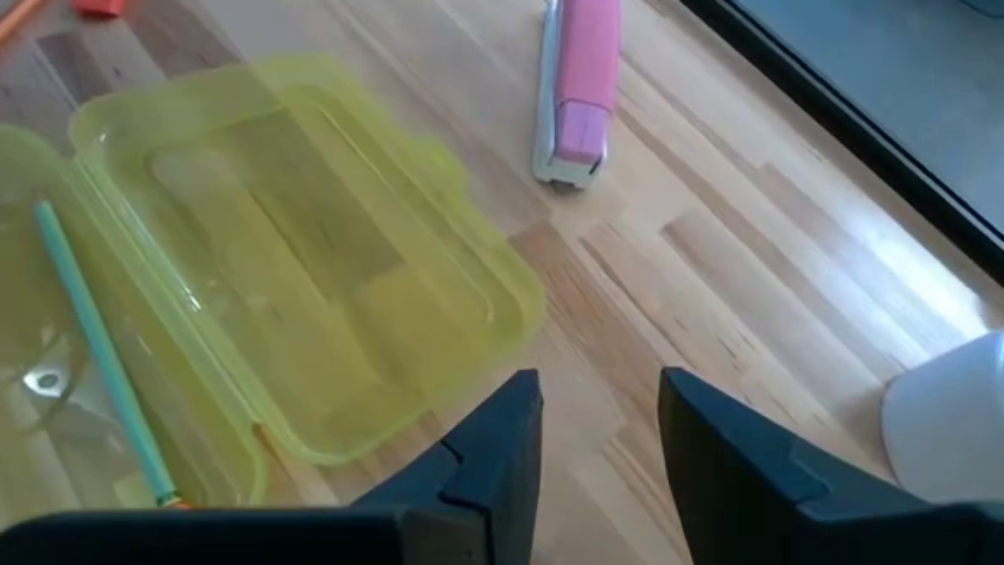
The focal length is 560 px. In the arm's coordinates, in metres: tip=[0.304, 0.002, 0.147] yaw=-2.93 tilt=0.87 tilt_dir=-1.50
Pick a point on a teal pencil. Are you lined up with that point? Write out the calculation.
Teal pencil: at (101, 356)
Where the gripper would land, going straight down: (518, 509)
Error right in the image ~ -0.186 m
Error up in the image ~ 0.055 m
Image right, in the arm's axes = (cos(yaw), sin(yaw)) = (cos(-2.93), sin(-2.93)) = (-0.978, -0.210)
Image up, in the arm's axes = (-sin(yaw), cos(yaw)) = (0.210, -0.978)
Move = error right * image right + error up * image up = -0.186 * (-0.978, -0.210) + 0.055 * (0.210, -0.978) = (0.193, -0.015) m
Goal = tip + move = (0.304, 0.002) + (0.193, -0.015) = (0.497, -0.013) m
Distance to move = sqrt(0.193**2 + (-0.015)**2) = 0.194 m
Lined up (within 0.02 m)? 0.194 >= 0.02, so no
